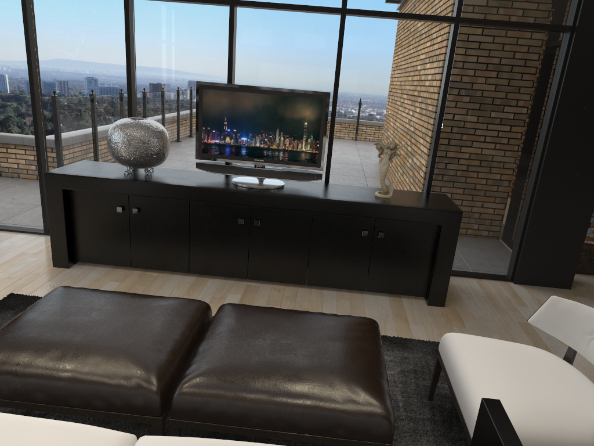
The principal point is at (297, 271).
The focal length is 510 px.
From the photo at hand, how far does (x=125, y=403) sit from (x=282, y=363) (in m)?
0.60

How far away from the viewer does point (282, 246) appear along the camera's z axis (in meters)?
3.89

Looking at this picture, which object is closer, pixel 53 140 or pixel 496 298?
pixel 496 298

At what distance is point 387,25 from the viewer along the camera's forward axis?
12.9ft

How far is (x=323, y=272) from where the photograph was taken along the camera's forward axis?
3931 mm

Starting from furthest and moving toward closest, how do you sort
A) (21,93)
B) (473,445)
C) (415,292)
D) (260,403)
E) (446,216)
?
(21,93) > (415,292) > (446,216) > (260,403) > (473,445)

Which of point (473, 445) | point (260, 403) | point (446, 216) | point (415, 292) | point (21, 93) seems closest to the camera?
point (473, 445)

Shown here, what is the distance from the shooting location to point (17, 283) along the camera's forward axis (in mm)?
3667

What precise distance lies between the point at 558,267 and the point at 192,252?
3083 millimetres

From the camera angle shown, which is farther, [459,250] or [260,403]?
[459,250]

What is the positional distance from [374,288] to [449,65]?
5.94 feet

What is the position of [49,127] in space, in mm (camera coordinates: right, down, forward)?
(-2138, -1246, 4416)

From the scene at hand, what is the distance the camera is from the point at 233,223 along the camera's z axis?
3.85m

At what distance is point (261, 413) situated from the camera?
1.85m

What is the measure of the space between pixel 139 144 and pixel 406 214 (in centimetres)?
200

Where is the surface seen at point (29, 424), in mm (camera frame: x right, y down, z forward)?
(-784, 446, 1502)

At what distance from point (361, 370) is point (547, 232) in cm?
302

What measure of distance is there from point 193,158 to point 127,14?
120cm

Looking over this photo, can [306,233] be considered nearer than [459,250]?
Yes

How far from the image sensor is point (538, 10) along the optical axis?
383cm

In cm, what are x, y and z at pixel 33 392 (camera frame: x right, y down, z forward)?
(-97, 45, 189)

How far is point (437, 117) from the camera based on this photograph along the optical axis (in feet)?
13.6

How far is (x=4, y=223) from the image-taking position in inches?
187
